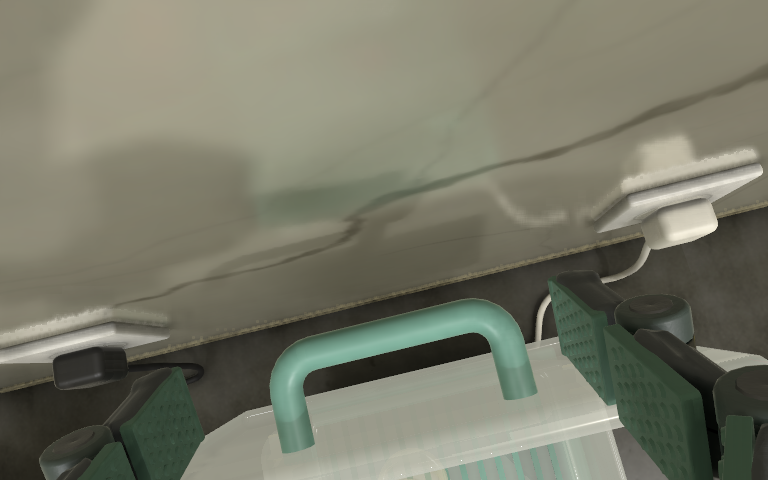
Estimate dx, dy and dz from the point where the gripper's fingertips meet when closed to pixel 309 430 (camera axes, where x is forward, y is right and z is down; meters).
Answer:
(0.043, -0.023, 0.029)

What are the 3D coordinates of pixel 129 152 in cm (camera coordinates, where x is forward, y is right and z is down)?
(15.8, -6.7, -2.3)

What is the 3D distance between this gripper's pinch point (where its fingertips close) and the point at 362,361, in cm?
44.4

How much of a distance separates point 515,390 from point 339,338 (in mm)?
63

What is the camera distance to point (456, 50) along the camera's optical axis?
5.73 inches

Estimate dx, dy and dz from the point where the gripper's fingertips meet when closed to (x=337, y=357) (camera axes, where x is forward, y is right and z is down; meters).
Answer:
(0.043, -0.013, 0.003)

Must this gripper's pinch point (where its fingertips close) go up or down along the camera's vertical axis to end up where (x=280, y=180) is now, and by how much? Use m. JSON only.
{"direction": "up", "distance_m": 0.058}

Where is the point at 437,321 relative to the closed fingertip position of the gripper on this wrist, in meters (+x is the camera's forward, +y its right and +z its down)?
(0.041, 0.022, -0.010)

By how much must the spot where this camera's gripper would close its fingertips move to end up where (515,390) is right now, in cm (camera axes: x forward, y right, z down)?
(3.7, 4.8, 1.3)

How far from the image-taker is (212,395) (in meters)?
0.61

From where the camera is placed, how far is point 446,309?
0.21m

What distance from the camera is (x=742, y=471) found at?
3.19 inches

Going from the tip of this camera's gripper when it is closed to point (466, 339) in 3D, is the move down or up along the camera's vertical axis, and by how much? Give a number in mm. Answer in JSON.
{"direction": "down", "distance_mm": 61}

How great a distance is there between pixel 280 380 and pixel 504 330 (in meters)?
0.08

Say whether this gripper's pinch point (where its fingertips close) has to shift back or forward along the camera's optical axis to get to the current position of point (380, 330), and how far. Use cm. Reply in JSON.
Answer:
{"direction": "forward", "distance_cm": 4.2}

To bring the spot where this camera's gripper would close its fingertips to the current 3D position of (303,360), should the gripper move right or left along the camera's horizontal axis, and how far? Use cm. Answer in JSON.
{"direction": "left", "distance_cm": 2.5}

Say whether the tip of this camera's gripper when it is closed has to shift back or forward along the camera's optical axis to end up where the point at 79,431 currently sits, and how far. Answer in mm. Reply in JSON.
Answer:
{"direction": "back", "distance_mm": 21}

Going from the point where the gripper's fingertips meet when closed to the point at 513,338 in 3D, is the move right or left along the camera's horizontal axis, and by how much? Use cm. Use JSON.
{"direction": "right", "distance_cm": 4.8}

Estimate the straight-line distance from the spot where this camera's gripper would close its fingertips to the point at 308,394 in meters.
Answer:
0.46
